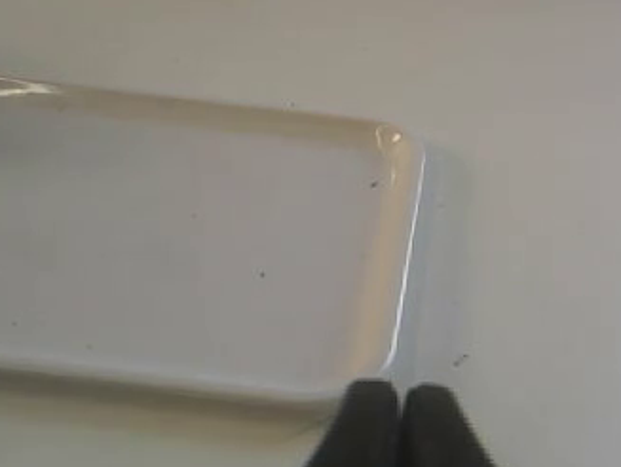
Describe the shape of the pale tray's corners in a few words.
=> Rounded
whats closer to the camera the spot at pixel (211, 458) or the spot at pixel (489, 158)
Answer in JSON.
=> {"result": "spot at pixel (211, 458)"}
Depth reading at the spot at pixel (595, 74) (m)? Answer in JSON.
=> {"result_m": 0.555}
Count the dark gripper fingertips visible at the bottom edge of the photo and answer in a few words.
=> Two fingertips
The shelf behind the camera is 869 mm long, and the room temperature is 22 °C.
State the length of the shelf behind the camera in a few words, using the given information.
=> 869 mm
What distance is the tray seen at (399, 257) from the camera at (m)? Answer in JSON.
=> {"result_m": 0.409}
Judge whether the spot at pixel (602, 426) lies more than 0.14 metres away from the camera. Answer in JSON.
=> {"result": true}
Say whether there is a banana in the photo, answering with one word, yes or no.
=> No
